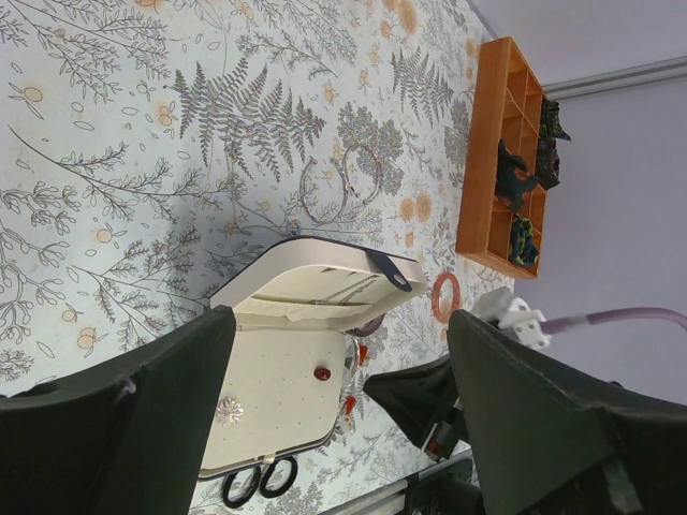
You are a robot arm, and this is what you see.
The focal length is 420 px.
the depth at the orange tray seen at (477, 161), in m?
0.641 m
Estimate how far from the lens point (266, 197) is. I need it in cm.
36.8 cm
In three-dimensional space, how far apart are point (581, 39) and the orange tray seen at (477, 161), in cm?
33.7 cm
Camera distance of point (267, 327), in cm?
33.3 cm
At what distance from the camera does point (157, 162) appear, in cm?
29.4 cm
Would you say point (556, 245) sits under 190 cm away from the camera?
Yes
